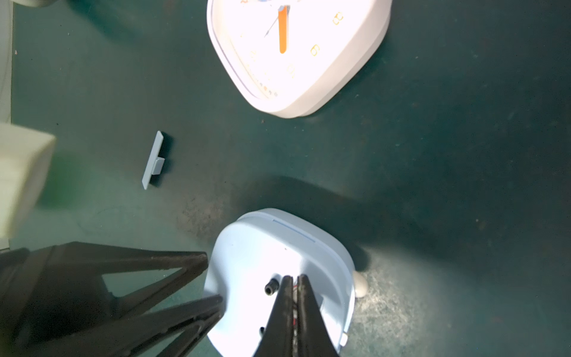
Operator: What's the left/right, up/down, in/out move that gets the jaws onto the white clock in centimetres? Just the number. Positive means left and down and forward.
Robot: +0.0, -9.6, +6.3
